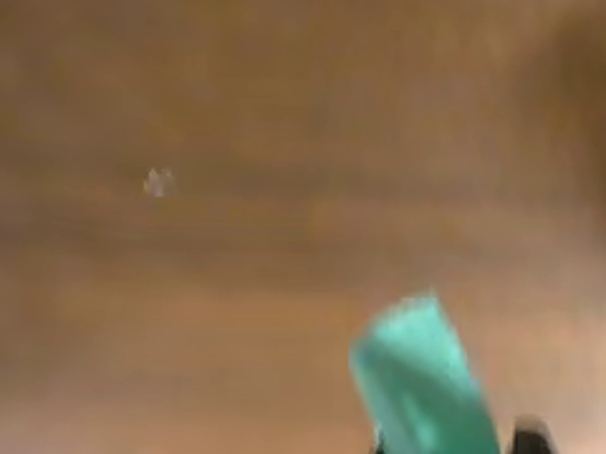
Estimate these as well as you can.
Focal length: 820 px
Operator: What depth would a depth sensor at the camera report for pixel column 175, row 389? A rough figure will do. Use a full sentence.
Robot: The distance between the lens and pixel column 175, row 389 is 30 centimetres.
Operator: Range to pixel column 34, row 276? A rough figure will do. Use a full sentence.
Robot: Seen from the camera, pixel column 34, row 276 lies at a depth of 29 centimetres.
Operator: depth of pixel column 155, row 296
A rough figure will do. Use a full sentence.
Robot: The camera sees pixel column 155, row 296 at a depth of 29 centimetres.
Operator: I'd like the distance from the camera to pixel column 109, row 102. A rough figure will do. Use a full sentence.
Robot: From the viewpoint of this photo, pixel column 109, row 102 is 28 centimetres away.
